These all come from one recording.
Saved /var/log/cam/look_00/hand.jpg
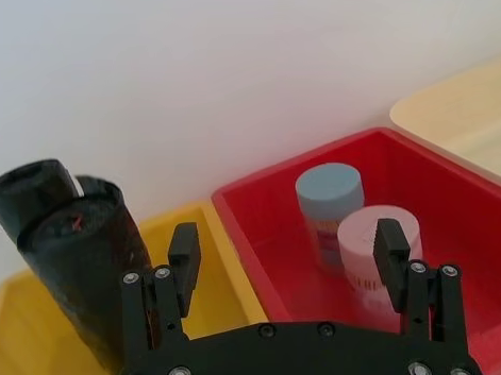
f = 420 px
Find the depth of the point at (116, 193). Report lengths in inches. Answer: 7.6 inches
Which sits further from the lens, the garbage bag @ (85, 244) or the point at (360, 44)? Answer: the point at (360, 44)
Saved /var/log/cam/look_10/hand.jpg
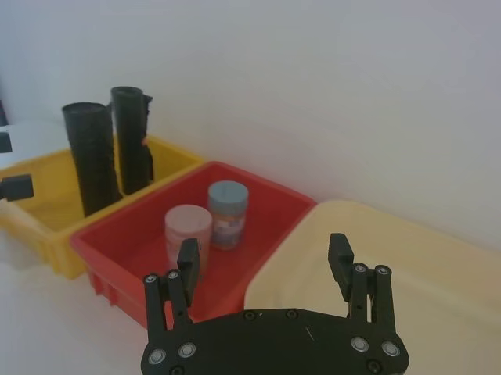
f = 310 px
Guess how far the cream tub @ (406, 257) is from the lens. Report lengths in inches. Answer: 14.6 inches
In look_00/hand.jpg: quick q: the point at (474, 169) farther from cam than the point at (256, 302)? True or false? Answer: true
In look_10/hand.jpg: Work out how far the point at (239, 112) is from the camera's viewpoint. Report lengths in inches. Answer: 18.2 inches
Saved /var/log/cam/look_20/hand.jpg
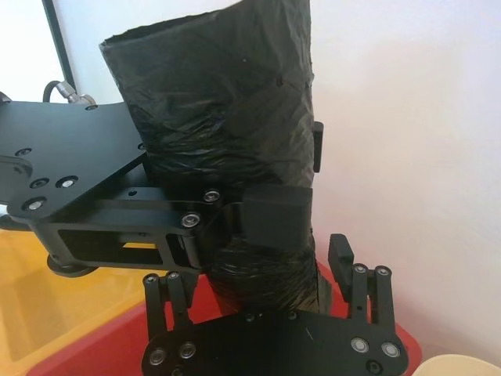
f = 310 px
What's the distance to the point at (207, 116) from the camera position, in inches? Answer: 3.4 inches
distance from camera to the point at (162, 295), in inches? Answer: 5.4 inches
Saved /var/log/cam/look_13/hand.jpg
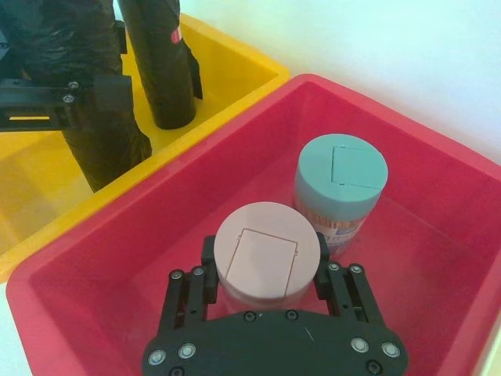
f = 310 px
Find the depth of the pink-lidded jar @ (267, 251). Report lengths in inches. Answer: 5.7 inches
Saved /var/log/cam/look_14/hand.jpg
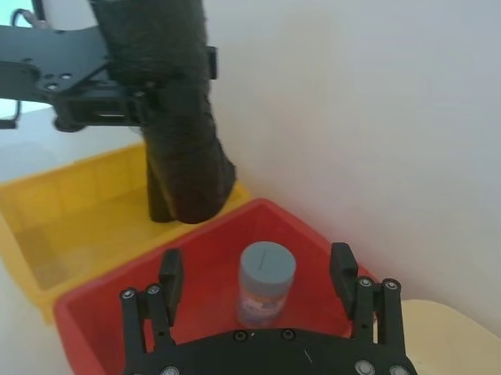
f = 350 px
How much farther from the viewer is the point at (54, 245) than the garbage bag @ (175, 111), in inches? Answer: 8.2 inches
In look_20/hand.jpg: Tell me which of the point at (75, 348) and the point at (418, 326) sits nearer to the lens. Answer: the point at (75, 348)
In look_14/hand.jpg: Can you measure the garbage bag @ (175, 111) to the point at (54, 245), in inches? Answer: 11.8 inches
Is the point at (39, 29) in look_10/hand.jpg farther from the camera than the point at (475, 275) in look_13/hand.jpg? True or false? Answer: true
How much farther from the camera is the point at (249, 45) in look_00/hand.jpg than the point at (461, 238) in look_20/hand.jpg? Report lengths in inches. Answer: 5.8 inches
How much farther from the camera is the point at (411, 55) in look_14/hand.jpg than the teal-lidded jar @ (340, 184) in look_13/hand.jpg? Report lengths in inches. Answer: 4.2 inches
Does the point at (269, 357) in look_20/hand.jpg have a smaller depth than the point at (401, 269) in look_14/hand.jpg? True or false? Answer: true
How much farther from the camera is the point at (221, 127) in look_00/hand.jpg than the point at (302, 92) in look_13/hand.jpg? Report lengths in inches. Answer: 5.7 inches
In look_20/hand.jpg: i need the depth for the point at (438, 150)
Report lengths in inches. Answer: 8.2 inches
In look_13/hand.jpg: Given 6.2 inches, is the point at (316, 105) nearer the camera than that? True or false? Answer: false
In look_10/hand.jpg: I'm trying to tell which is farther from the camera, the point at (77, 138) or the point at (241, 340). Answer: the point at (77, 138)
